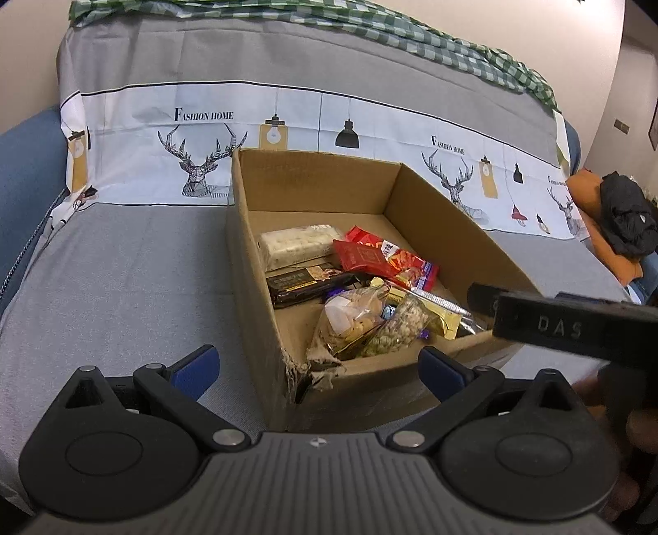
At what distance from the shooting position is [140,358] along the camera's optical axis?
10.36 inches

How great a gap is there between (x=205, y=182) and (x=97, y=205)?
0.734 ft

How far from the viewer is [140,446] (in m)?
0.051

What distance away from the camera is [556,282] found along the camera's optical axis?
0.568 meters

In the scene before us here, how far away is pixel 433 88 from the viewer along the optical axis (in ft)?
2.200

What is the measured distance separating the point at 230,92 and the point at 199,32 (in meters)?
0.167

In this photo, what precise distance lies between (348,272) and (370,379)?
20.1 centimetres

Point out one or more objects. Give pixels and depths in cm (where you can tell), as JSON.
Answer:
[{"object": "open cardboard box", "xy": [246, 263]}, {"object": "red packet", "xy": [362, 257], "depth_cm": 37.9}, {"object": "white rice bar", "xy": [297, 244], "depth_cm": 37.2}, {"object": "dark chocolate bar", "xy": [312, 283], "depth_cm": 33.1}, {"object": "black garment", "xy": [625, 214]}]

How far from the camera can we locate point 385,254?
0.429 metres

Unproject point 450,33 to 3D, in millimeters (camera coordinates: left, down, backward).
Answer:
(-422, -784, -691)

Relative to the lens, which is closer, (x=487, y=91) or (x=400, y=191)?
(x=400, y=191)

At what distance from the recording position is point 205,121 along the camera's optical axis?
544mm

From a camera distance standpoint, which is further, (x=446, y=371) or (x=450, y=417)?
(x=446, y=371)

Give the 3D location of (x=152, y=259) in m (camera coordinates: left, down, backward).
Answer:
(0.230, -0.022, -0.373)

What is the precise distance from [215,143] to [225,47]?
21.9cm

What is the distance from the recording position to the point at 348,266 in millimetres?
364

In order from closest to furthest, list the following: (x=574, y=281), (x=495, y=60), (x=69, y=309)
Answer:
(x=69, y=309), (x=574, y=281), (x=495, y=60)

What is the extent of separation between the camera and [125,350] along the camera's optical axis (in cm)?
26.4
